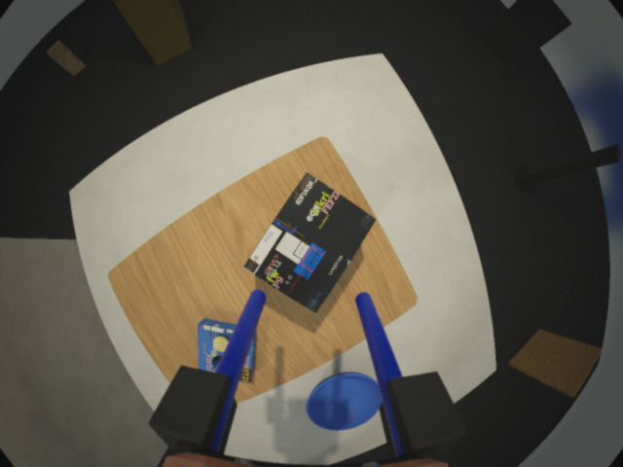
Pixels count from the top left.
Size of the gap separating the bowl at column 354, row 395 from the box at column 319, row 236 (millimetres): 114 millimetres
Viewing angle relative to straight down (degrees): 5 degrees
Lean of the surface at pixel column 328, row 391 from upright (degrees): 88 degrees
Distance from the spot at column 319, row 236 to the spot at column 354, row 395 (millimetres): 280 millimetres
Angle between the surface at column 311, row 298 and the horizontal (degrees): 0 degrees
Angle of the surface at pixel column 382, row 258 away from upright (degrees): 90 degrees
